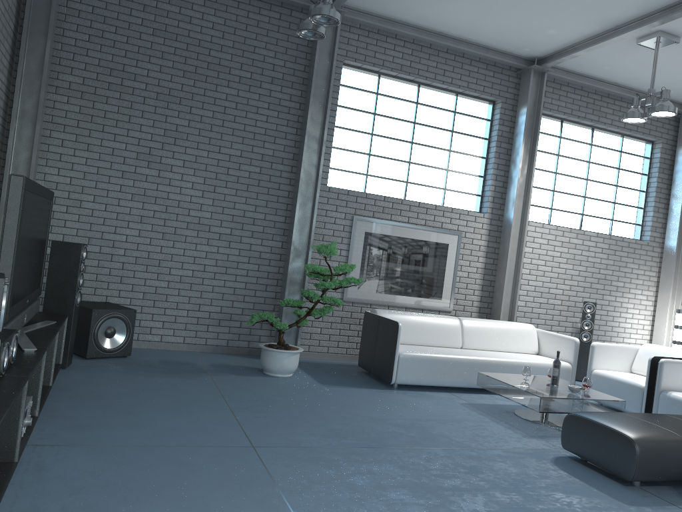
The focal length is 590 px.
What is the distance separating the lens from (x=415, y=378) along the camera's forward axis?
227 inches

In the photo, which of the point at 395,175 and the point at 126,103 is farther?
the point at 395,175

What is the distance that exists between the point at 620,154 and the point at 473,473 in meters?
6.54

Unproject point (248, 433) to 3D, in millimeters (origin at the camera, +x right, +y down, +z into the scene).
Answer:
(-602, 1151, 3829)

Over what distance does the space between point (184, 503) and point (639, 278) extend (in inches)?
305

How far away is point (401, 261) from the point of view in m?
7.20

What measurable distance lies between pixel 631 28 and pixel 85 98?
562cm

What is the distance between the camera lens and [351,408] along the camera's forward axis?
482 centimetres

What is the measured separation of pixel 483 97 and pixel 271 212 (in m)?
3.23

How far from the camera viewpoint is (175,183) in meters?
6.25

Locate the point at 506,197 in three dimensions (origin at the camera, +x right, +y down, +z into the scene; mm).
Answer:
(2121, -755, 7570)

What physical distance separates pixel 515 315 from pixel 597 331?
1.68 m

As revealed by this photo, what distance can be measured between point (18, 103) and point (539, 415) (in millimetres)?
5625

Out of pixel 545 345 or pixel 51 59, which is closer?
pixel 51 59

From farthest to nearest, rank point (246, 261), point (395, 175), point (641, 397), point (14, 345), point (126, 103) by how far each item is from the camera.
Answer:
point (395, 175) → point (246, 261) → point (126, 103) → point (641, 397) → point (14, 345)

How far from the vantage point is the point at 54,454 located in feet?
10.1

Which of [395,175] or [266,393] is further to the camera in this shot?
[395,175]

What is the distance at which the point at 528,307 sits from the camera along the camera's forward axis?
7.90 metres

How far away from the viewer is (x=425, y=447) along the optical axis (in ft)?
13.2

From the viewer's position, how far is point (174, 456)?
327 centimetres

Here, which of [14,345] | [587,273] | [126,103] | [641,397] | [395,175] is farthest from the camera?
[587,273]

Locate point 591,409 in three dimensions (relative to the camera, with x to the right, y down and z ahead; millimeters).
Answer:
(2092, 1284, 4940)

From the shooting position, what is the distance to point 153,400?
4315 mm
